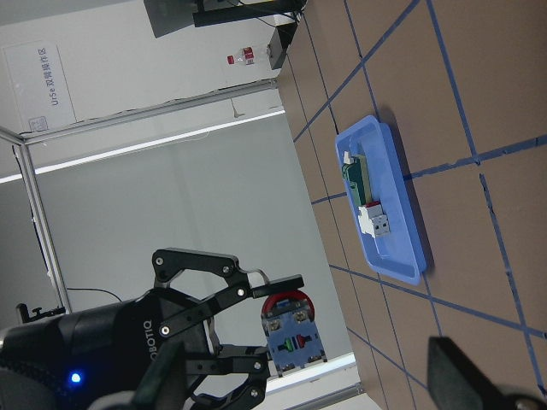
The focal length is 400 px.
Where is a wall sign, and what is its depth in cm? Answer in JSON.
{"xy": [38, 85], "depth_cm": 235.2}
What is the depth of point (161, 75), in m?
2.438
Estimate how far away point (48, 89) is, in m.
2.357
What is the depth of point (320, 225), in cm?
144.1
